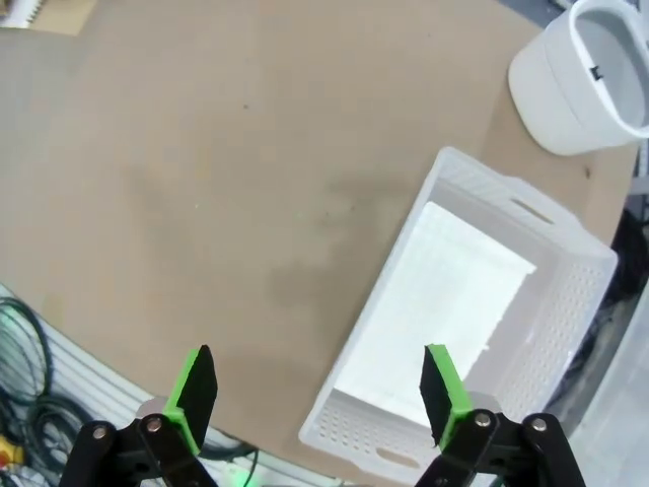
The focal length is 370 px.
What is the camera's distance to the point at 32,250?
0.381 metres

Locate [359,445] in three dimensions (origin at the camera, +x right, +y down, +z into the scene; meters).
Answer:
(0.034, 0.190, 0.326)

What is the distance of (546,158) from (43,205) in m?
0.612

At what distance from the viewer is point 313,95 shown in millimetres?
351

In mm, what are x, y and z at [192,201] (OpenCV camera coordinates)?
(-139, -54, 367)

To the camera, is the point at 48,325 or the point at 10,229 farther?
the point at 48,325

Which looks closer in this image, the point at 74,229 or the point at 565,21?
the point at 565,21

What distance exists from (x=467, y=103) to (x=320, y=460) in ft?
1.421

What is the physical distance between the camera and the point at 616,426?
94.4 cm

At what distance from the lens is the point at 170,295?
37.8 cm

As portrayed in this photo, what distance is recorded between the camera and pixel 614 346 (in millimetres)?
1147

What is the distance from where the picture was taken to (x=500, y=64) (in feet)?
1.109

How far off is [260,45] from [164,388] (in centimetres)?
40.5

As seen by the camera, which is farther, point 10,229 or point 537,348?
point 10,229

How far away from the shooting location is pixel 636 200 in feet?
3.752

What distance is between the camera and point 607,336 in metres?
1.181

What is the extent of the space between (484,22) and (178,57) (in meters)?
0.349
